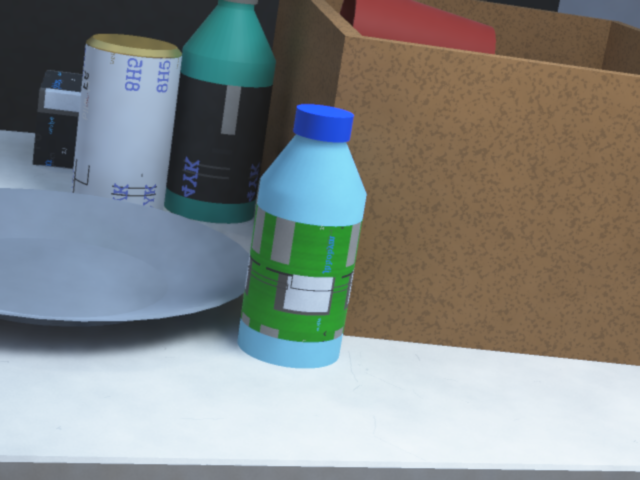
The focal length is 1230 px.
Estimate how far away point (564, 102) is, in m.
0.680
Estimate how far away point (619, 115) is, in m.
0.686
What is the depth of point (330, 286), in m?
0.640
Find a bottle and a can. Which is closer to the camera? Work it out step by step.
Bottle: pixel (304, 245), depth ≈ 62.9 cm
Can: pixel (126, 118), depth ≈ 83.0 cm
Depths: 62.9 < 83.0
Closer to the camera: bottle
